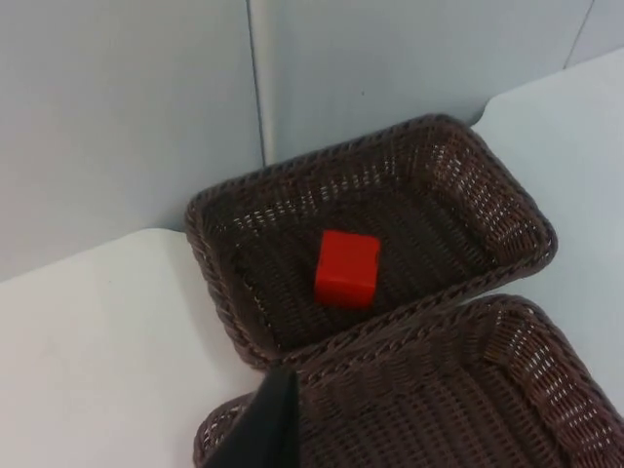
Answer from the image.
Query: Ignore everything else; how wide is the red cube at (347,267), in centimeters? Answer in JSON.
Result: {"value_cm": 4.9}
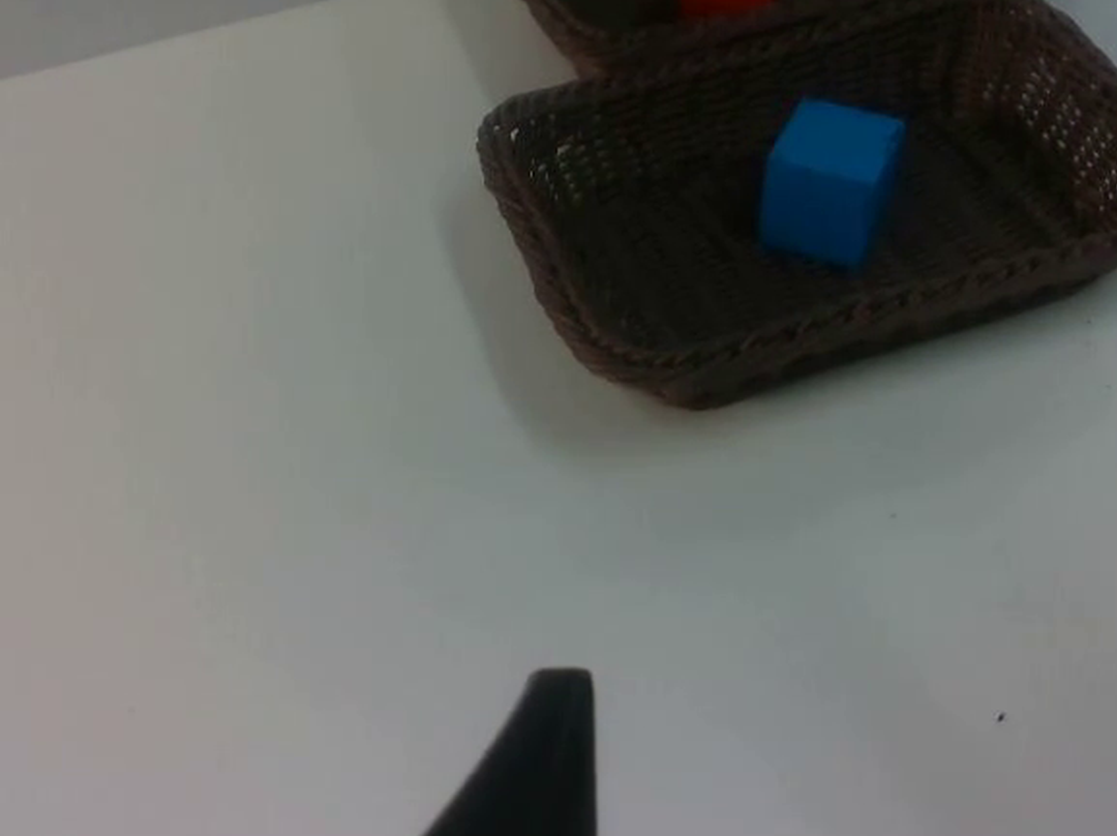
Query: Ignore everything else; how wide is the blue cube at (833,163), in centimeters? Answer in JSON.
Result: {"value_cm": 5.4}
